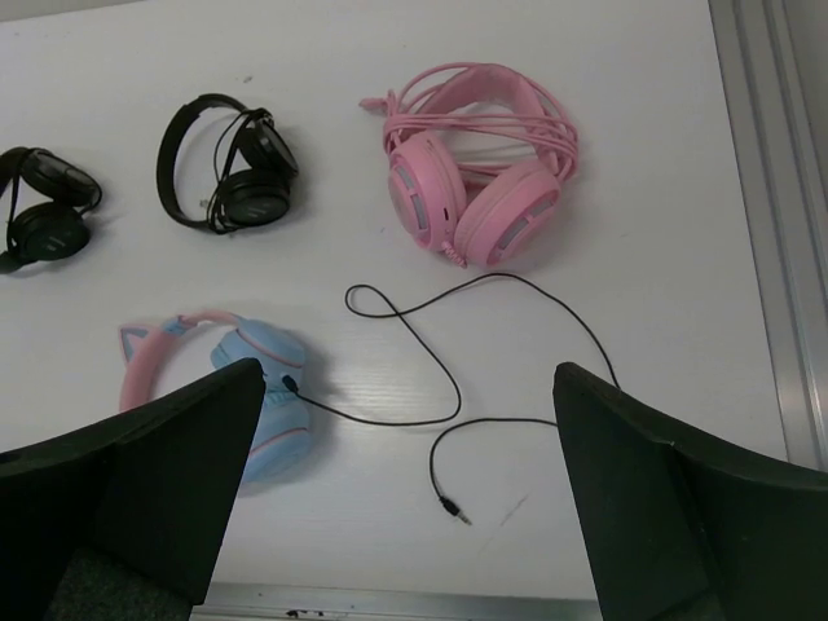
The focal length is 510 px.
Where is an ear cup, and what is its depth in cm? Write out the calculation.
Position in the image: (427, 188)
Opposite edges: (408, 138), (446, 241)
Span in the image = √((446 - 408)² + (241 - 138)²) = 110 px
Real span ≈ 9.4 cm
Distance = focal length × real span / span in the image = 510 × 9.4 / 110 = 43.6 cm
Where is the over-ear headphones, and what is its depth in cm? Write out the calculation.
Position in the image: (49, 232)
Opposite edges: (51, 153), (51, 260)
Span in the image = 260 - 153 = 107 px
Real span ≈ 11.9 cm
Distance = focal length × real span / span in the image = 510 × 11.9 / 107 = 56.7 cm
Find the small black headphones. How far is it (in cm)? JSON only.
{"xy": [251, 197], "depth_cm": 49.2}
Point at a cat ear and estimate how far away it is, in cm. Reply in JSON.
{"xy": [133, 333], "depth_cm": 53.5}
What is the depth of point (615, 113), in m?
0.520
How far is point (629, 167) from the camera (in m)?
0.504
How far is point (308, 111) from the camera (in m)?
0.581
